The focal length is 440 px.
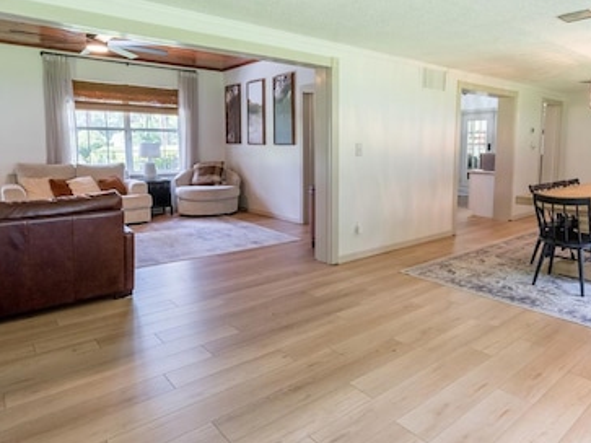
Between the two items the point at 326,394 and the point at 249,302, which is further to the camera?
the point at 249,302

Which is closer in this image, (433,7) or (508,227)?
(433,7)

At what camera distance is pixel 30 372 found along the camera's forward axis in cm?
270

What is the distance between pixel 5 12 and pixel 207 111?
19.1 ft

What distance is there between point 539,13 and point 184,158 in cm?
652

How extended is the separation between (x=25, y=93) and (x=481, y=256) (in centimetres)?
677

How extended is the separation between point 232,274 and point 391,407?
100.0 inches

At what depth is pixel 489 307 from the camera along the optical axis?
11.1ft

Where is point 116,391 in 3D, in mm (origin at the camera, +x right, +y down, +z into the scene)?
(-918, 878, 2463)

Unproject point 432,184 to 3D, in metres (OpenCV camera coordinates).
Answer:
(1.81, -0.49, 5.57)

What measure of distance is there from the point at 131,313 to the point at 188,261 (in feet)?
4.76

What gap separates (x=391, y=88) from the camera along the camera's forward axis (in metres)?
4.89

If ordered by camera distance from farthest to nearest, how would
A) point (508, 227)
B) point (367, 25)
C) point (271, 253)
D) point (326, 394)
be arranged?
point (508, 227) > point (271, 253) > point (367, 25) > point (326, 394)

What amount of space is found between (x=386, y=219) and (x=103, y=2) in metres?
3.52

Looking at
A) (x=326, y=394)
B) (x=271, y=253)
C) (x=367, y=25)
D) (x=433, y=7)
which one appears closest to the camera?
(x=326, y=394)

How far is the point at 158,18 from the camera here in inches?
128

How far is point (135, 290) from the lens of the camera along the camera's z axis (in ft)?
13.3

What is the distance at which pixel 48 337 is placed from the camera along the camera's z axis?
314cm

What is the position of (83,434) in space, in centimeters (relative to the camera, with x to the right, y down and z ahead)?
(-93, 94, 213)

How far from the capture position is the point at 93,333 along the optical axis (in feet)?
10.5

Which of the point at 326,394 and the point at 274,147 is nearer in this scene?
the point at 326,394

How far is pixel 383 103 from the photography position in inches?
190

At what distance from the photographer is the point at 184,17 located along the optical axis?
3.37 m
